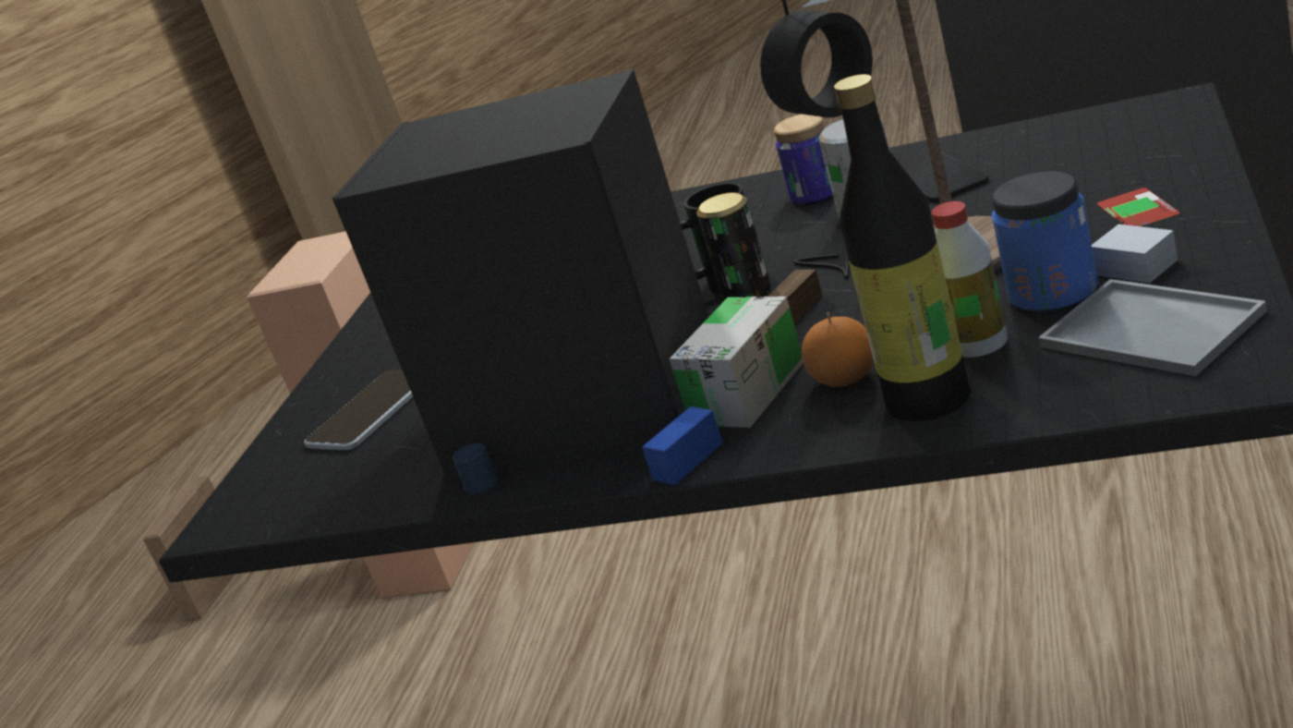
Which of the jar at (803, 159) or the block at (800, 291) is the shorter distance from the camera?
the block
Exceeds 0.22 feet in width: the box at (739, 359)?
yes
